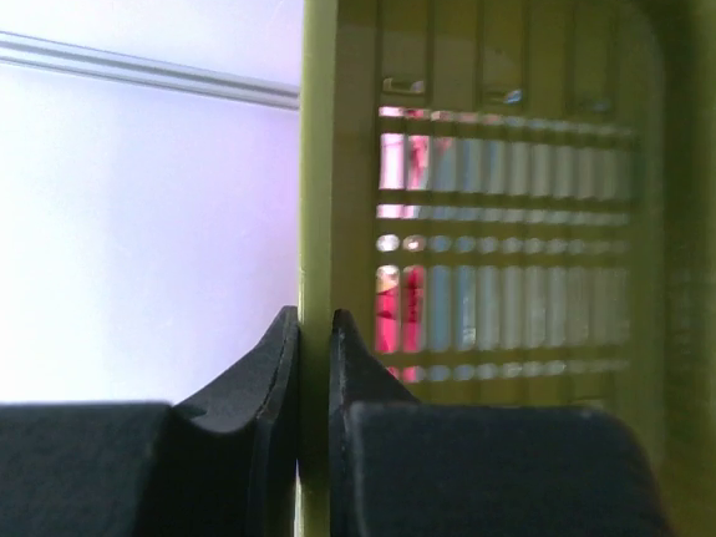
whats closer to the camera the spot at x=453, y=313 or the spot at x=60, y=133 Answer: spot at x=453, y=313
Could you estimate how far the spot at x=10, y=8 is from the camera? [meters] Answer: 0.52
Tell me the distance from the viewpoint to the spot at x=85, y=86. [meters] Answer: 0.65
Measure how far the spot at x=85, y=86 and the spot at x=619, y=252 are from each other. [meters] Answer: 0.69
